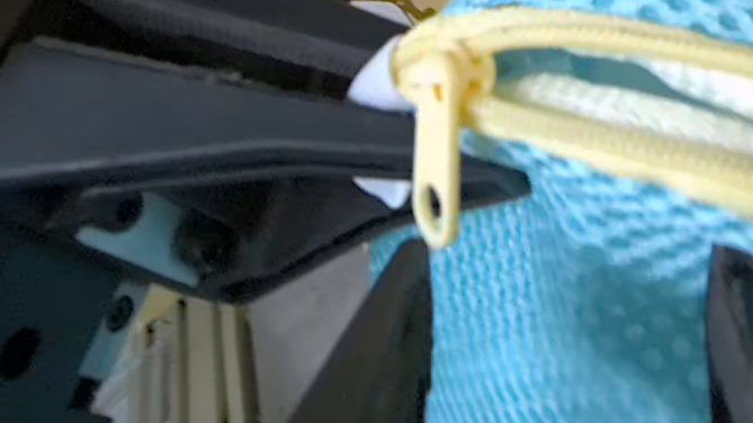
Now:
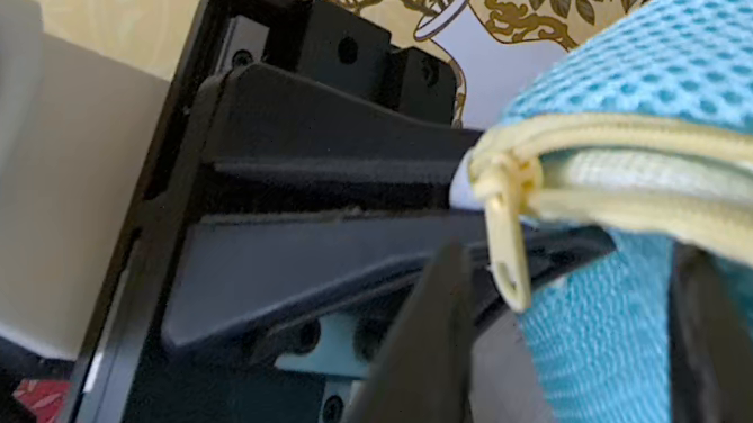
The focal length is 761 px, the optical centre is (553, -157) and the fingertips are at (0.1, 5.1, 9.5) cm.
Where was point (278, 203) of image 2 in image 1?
[134, 47]
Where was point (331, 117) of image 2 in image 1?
out of view
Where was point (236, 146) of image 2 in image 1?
out of view
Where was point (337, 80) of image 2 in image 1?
out of view
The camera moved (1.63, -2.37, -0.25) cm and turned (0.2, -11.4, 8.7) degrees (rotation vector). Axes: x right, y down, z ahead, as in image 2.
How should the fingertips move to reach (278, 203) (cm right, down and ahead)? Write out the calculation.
In image 1: (134, 47)
Lens distortion: small, but non-square pixels can throw off triangulation
Depth by eye ≈ 15.7 cm
Right of the camera ≈ -5.7 cm
Down from the camera ≈ 6.9 cm
From the fingertips = (right, down, depth) - fingertips = (-5.7, 6.9, 15.7) - (0.1, 5.1, 9.5) = (-5.8, 1.8, 6.2) cm
Between the fingers? no
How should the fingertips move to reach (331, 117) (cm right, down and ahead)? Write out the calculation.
In image 1: out of view, so can't triangulate
Depth by eye ≈ 15.2 cm
Right of the camera ≈ -4.5 cm
Down from the camera ≈ 5.1 cm
From the fingertips = (right, down, depth) - fingertips = (-4.5, 5.1, 15.2) - (0.1, 5.1, 9.5) = (-4.6, 0.0, 5.7) cm
Between the fingers? no
